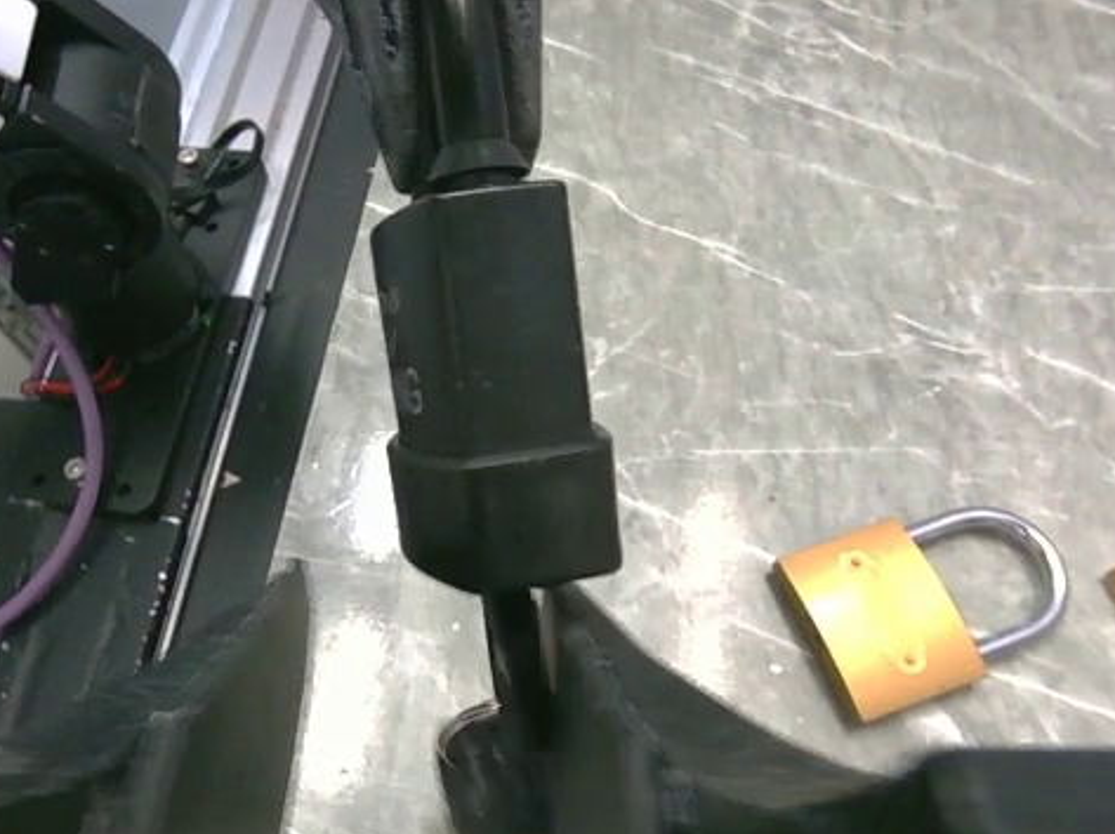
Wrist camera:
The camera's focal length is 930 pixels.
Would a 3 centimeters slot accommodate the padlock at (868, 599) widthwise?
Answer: No.
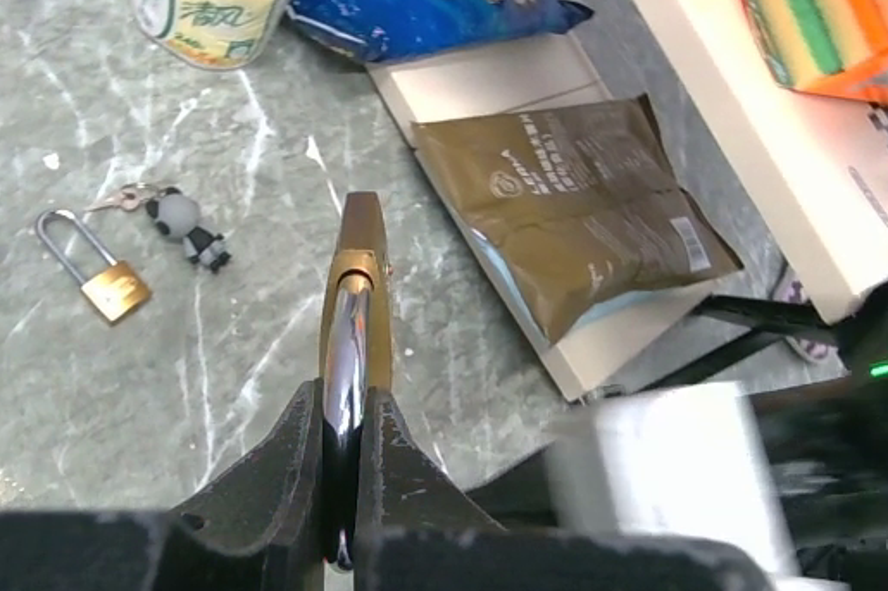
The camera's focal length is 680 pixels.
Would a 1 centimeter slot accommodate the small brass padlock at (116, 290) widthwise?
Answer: No.
